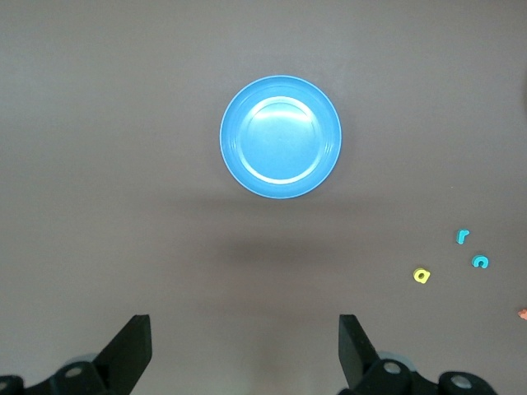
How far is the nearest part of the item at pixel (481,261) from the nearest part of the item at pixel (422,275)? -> 7.3 centimetres
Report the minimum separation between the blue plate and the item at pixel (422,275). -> 24.0 centimetres
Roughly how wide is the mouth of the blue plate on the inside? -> 18.7 centimetres
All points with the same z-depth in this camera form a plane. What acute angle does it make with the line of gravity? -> 78 deg
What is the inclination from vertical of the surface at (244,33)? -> 90 deg
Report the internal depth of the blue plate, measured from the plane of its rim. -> 1.7 centimetres
